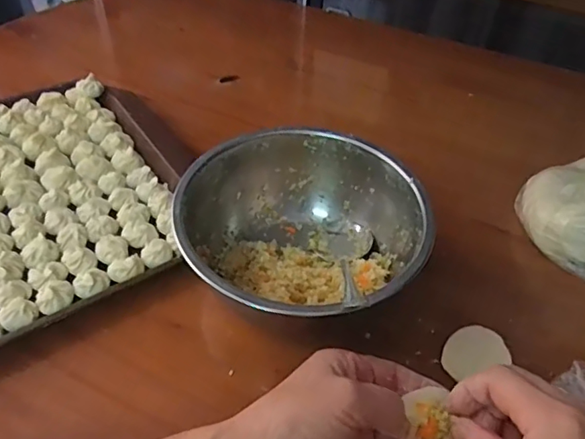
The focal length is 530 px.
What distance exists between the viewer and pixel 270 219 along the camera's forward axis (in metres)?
0.493

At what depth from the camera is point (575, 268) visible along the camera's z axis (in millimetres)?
465

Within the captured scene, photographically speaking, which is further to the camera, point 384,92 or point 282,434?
point 384,92

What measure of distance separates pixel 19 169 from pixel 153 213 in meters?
0.131

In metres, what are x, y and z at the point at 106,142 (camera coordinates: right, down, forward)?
(-0.186, -0.077, 0.539)

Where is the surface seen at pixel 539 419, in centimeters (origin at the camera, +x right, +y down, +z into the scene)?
(12.3, 9.9, 26.4)

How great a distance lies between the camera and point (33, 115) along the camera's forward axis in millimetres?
560

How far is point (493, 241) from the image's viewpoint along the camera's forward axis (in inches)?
20.75

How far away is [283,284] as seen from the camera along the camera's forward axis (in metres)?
0.396

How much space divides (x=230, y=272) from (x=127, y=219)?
10.6cm

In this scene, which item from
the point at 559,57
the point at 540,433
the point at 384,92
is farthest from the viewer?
the point at 384,92

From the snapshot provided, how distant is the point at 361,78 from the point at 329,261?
646mm

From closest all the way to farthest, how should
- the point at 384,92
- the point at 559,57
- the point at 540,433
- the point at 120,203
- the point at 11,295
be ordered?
1. the point at 540,433
2. the point at 11,295
3. the point at 120,203
4. the point at 559,57
5. the point at 384,92

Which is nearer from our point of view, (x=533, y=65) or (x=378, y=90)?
(x=533, y=65)

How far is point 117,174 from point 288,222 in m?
0.167

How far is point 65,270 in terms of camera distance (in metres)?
0.427

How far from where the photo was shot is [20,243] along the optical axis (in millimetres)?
442

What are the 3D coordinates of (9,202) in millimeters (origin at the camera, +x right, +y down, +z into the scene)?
(-247, -15, 470)

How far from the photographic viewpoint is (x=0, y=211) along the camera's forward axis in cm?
46.3

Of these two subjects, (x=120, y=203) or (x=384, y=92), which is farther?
(x=384, y=92)

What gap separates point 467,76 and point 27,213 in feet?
2.485

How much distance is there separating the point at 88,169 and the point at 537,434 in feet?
1.391

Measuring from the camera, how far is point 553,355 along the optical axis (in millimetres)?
406
